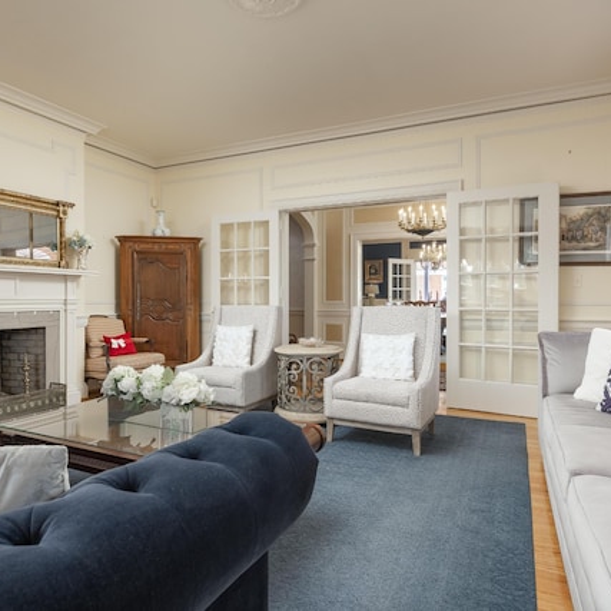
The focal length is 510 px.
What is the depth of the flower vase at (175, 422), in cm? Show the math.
Opposite edges: (164, 404), (164, 446)
Physical size ≈ 20.4 cm
Apparent size = 446 - 404 = 42 px
Depth = focal length × physical size / apparent size = 510 × 20.4 / 42 = 247.7 cm
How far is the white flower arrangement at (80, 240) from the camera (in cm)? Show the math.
Opposite edges: (66, 242), (93, 242)
Physical size ≈ 24.9 cm
Apparent size = 93 - 66 = 27 px
Depth = focal length × physical size / apparent size = 510 × 24.9 / 27 = 470.3 cm
